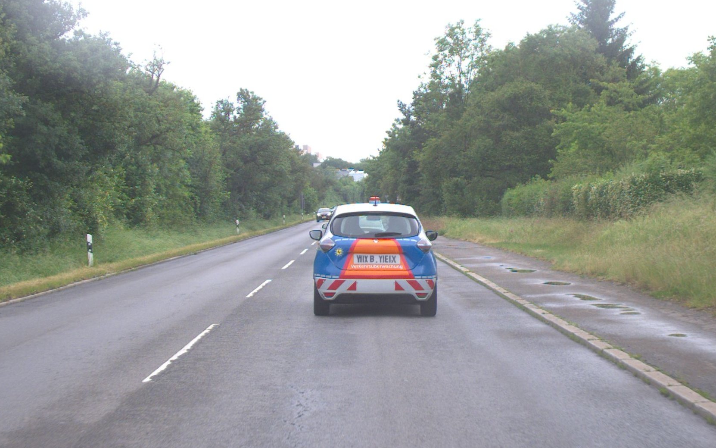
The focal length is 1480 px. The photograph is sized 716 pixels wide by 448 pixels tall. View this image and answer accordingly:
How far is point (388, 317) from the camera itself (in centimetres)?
1988

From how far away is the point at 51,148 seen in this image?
43.5 meters

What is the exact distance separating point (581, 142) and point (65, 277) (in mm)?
38155

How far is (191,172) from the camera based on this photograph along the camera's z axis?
77.0m

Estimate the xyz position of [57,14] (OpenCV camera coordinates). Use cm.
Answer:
(-921, -638, 4523)

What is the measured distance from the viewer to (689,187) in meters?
46.2

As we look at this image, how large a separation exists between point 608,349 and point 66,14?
3283 centimetres

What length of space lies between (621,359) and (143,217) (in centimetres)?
5285

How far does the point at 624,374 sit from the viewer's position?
1348 cm

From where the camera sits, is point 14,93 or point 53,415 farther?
point 14,93

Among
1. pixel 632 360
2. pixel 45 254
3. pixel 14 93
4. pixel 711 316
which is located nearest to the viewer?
pixel 632 360

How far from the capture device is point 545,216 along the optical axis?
6810 centimetres

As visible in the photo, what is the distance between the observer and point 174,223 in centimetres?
7540

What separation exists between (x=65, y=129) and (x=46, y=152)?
945 mm

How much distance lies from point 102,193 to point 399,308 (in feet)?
122

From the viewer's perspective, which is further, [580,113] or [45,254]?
[580,113]

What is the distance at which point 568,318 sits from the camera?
63.2 feet

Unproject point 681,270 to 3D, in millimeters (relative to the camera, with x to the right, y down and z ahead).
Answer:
(4850, 696, 22090)

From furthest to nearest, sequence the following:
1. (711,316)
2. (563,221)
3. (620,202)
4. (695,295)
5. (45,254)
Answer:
(563,221) → (620,202) → (45,254) → (695,295) → (711,316)

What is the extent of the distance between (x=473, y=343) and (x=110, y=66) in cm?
2939

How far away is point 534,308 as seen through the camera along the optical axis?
21.8 m

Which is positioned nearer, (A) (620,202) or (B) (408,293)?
(B) (408,293)

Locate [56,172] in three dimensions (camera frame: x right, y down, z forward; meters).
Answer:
(-9.04, -1.54, 44.30)
